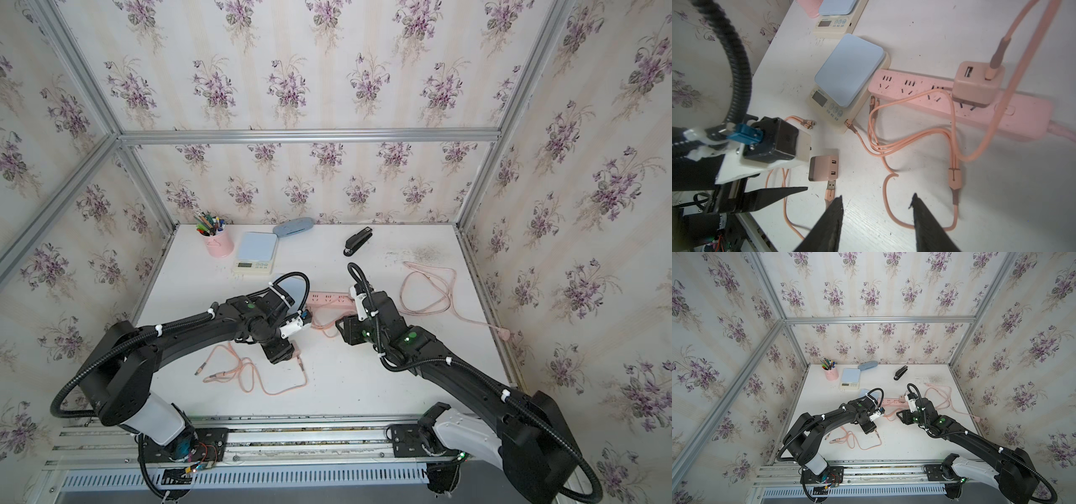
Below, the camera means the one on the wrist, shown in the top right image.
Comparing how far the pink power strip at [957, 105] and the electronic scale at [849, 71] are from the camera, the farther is the electronic scale.
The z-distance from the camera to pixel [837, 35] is 36.1 cm.
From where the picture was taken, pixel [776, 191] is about 17.7 cm away.
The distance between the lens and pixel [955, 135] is 19.5 cm.
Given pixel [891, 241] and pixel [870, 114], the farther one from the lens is pixel [870, 114].
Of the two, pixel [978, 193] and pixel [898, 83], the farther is pixel [898, 83].
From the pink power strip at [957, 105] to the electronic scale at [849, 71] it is 19.9 cm.
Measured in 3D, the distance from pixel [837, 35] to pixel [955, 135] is 35.0 cm.
